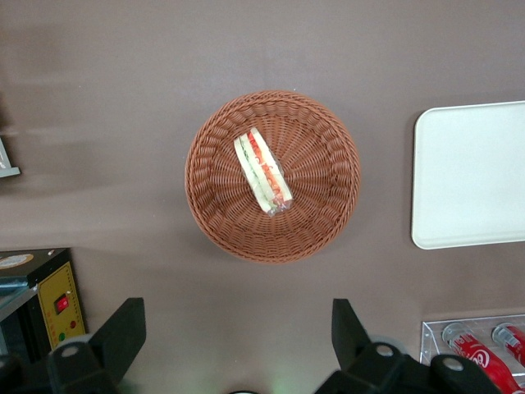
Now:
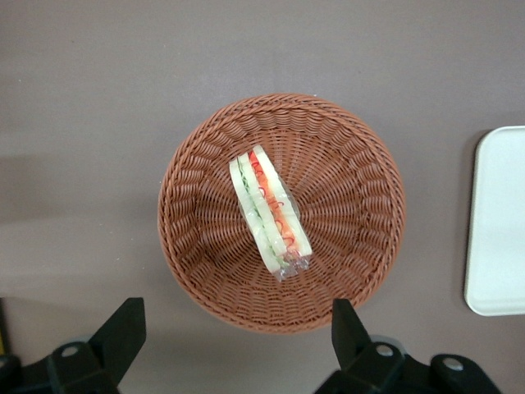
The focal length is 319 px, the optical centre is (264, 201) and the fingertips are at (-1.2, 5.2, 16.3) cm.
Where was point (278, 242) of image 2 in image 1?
[269, 192]
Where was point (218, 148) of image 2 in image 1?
[225, 131]
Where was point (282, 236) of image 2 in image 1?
[272, 188]
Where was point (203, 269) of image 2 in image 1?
[217, 219]
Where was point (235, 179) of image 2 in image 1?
[238, 152]
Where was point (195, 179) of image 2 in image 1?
[210, 154]
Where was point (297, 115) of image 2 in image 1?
[281, 105]
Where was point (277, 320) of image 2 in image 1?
[272, 254]
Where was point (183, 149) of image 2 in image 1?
[201, 132]
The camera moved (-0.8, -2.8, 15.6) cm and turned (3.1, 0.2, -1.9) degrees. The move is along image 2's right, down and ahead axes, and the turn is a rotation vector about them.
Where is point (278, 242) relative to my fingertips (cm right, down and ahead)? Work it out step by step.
Same point in image 1: (269, 192)
Lens distortion: small
With the camera's turn undone = (269, 192) rotated by (-3.1, -0.2, 1.9) degrees = (268, 209)
Disparity in y = 209 - 242 = -33 px
Pixels from centre = 209 - 201 = 8 px
Depth = (focal length * move down - pixels from centre * move ahead) / disparity = (319 * (-2.8) - 8 * 15.6) / (-33) = (-893.2 - 124.8) / (-33) = -1018 / (-33) = 30.8 cm
Right of the camera = (x - centre x) * depth / focal length = (278 - 264) * 30.8 / 319 = 1.4 cm
Down from the camera = (y - centre y) * depth / focal length = (242 - 201) * 30.8 / 319 = 4.0 cm
Offset = (right, down, depth) - fingertips = (1.4, 4.0, 30.8) - (-1.2, 5.2, 16.3) = (2.6, -1.2, 14.5) cm
Would closing now pinch that exact spot? no
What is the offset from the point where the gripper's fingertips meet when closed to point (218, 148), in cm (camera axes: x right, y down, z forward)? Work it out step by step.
Same point in image 1: (225, 131)
Lens distortion: small
With the camera's turn undone = (225, 131) rotated by (-3.1, -0.2, 1.9) degrees = (226, 148)
Disparity in x = 226 - 218 = 8 px, too small to triangulate
Depth: about 39.0 cm
Right of the camera = (x - centre x) * depth / focal length = (218 - 264) * 39.0 / 319 = -5.6 cm
Down from the camera = (y - centre y) * depth / focal length = (148 - 201) * 39.0 / 319 = -6.5 cm
Offset = (right, down, depth) - fingertips = (-5.6, -6.5, 39.0) - (-1.2, 5.2, 16.3) = (-4.4, -11.7, 22.7) cm
Would closing now pinch that exact spot? no
